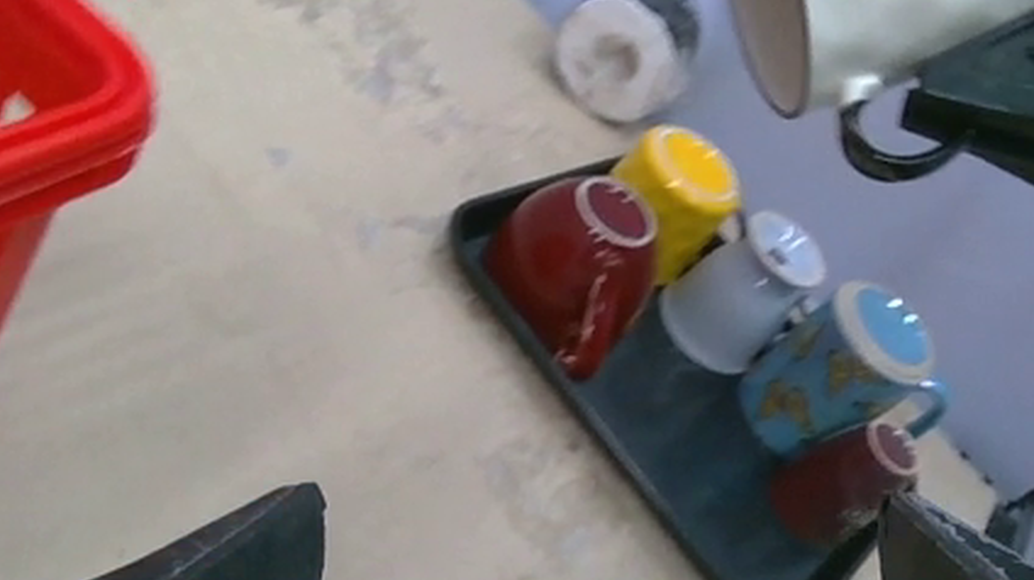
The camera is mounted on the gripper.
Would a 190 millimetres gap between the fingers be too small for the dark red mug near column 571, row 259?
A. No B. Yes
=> A.
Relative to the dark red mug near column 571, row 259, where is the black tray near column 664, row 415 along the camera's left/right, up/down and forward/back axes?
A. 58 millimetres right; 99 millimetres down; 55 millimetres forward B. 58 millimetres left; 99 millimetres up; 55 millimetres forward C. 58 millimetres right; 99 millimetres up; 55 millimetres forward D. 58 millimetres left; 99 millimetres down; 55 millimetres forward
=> A.
